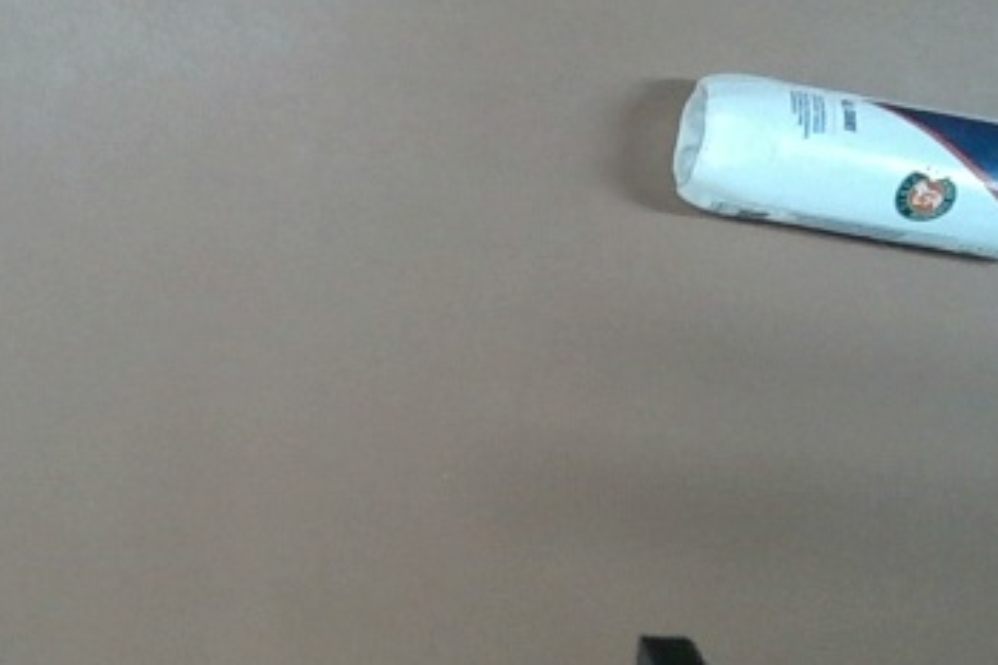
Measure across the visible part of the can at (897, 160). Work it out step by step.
Actual size ~ 7.1 cm
Opposite edges: (884, 240), (907, 106)
Size in the image = sqrt((907 - 884)**2 + (240 - 106)**2) = 136 px
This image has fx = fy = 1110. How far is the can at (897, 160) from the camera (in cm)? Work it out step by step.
Depth = focal length * actual size / size in the image = 1110 * 7.1 / 136 = 57.9 cm
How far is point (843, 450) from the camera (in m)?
0.656
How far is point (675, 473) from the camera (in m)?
0.660
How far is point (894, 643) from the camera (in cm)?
66.7
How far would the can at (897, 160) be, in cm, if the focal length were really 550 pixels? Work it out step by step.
Depth = focal length * actual size / size in the image = 550 * 7.1 / 136 = 28.7 cm
